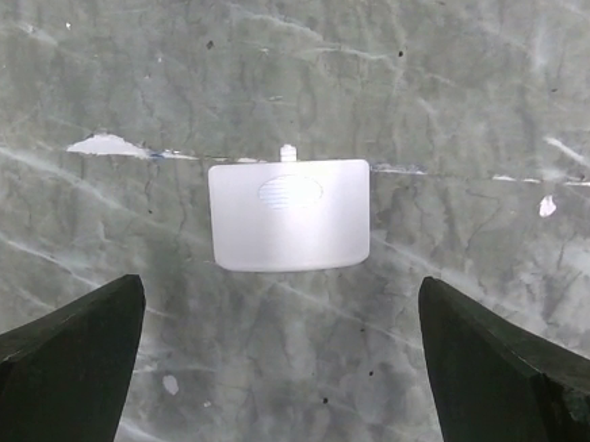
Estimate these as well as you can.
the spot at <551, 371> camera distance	8.2 cm.
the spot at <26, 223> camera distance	16.7 cm.
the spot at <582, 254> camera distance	17.9 cm.
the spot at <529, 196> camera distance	17.1 cm.
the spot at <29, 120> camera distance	15.6 cm.
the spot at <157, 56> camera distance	15.2 cm.
